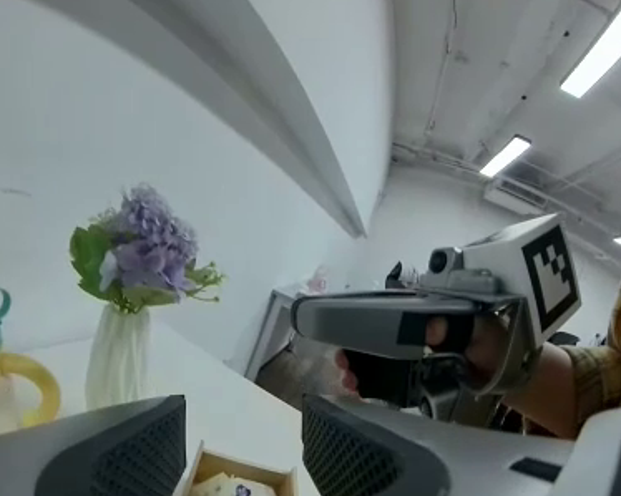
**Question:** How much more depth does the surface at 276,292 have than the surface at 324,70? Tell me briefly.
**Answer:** 0.85 m more distance.

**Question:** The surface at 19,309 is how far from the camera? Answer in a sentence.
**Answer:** It's about 0.23 m away.

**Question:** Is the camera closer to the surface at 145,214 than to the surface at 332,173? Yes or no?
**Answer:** yes

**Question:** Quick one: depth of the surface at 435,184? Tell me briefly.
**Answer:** 4.09 m from the camera.

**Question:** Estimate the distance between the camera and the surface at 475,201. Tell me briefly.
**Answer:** Roughly 3.97 m.

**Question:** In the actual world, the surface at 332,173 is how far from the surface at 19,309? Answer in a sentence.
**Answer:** I get 1.45 m.

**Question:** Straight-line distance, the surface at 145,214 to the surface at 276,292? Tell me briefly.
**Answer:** Looks like 1.46 m.

